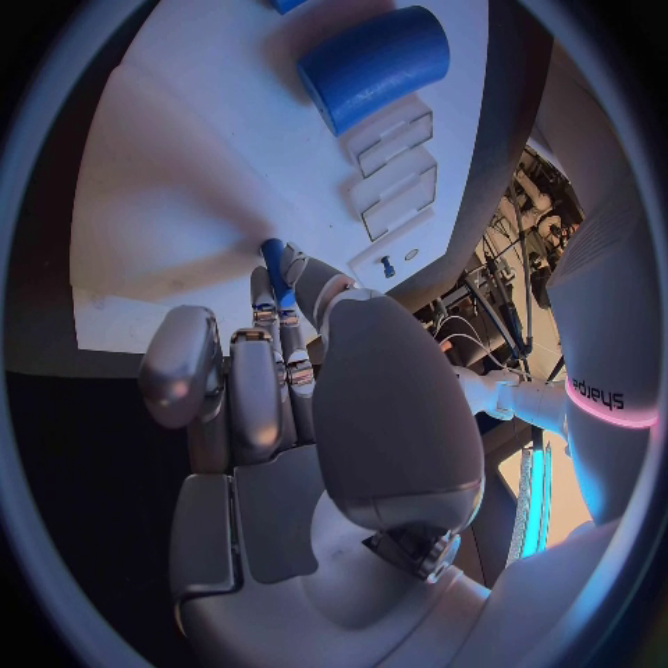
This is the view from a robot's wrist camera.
pixel (365, 170) distance from lens: 10.2 centimetres.
closer to viewer pixel (189, 189) vs pixel (249, 231): Pixel (189, 189).
camera distance pixel (397, 162) minus pixel (181, 177): 3.4 centimetres.
viewer distance to pixel (292, 139): 8.1 centimetres.
estimated 3D distance, pixel (292, 139) to pixel (249, 231): 6.0 centimetres.
